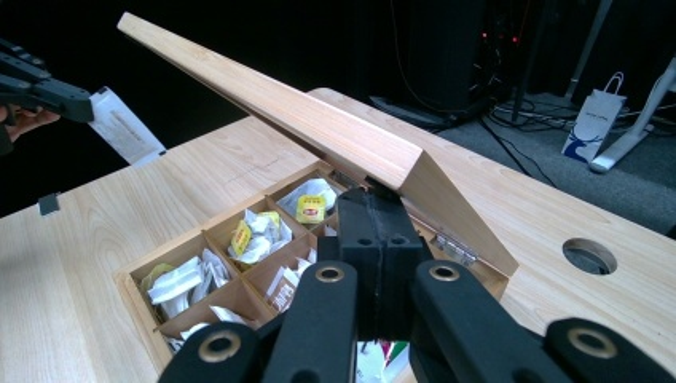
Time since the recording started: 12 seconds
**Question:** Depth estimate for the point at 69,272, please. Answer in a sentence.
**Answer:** Relative to the camera, the point at 69,272 sits at a depth of 15.2 inches.

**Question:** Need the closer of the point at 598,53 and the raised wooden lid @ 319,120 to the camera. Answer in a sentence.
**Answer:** The point at 598,53 and the raised wooden lid @ 319,120 differ in depth, and the closer of them is the raised wooden lid @ 319,120.

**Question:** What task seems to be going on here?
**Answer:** Small packets seem to be getting sorted into or taken out of a compartmented box using grippers.

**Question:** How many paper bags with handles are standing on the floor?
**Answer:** There is one paper bag with handles on the floor.

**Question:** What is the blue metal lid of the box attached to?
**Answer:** The lid is not blue metal but light wood, and it is attached to the wooden box by hinges.

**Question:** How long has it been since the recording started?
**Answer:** 12 seconds

